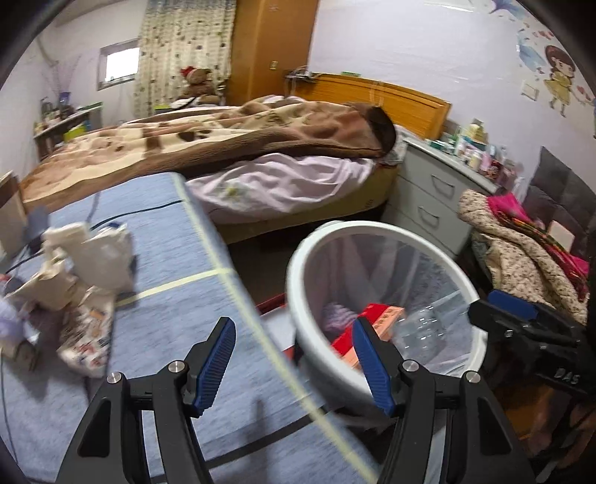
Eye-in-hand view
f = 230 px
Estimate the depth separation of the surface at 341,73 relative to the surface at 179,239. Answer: ~1030 mm
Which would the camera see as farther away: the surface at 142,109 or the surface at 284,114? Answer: the surface at 142,109
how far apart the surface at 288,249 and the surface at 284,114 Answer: ~595 mm
